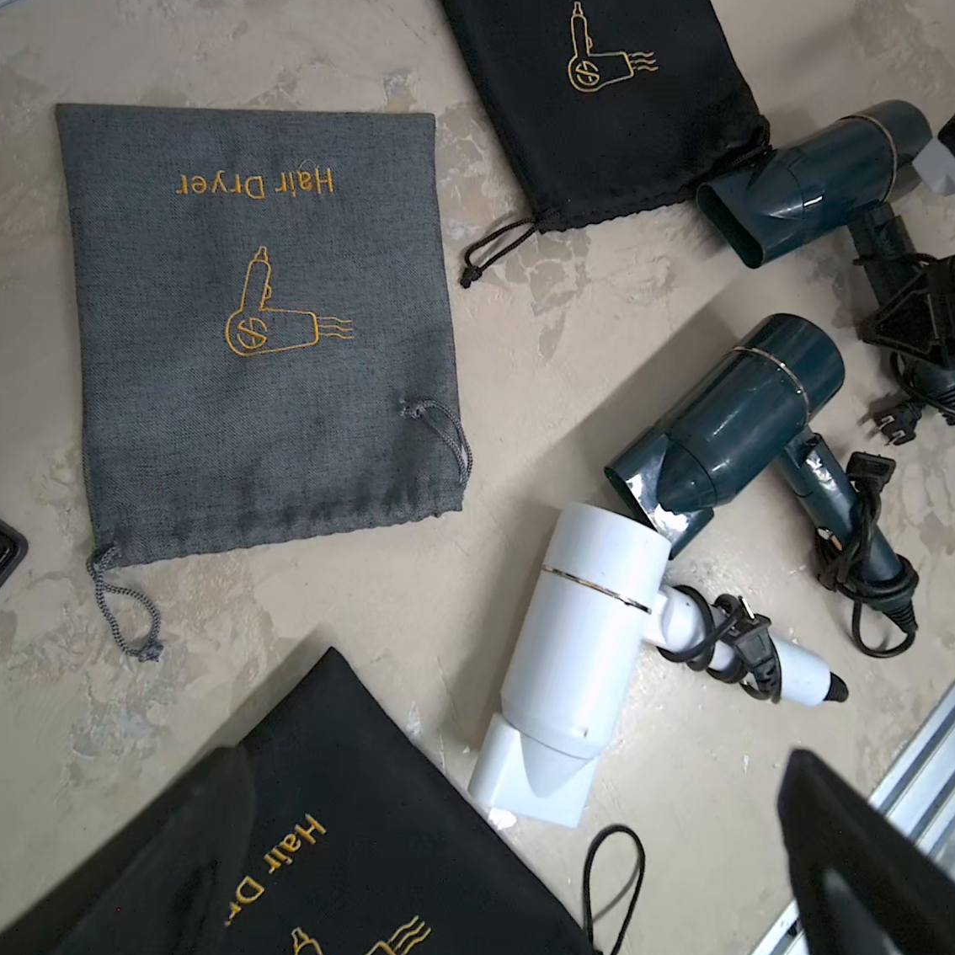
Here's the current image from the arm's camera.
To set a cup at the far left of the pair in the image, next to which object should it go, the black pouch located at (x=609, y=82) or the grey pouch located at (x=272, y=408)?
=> the grey pouch
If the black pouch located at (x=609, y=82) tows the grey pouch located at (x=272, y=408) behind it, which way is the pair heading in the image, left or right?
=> right
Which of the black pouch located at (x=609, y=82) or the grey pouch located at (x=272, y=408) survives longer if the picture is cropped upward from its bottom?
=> the black pouch
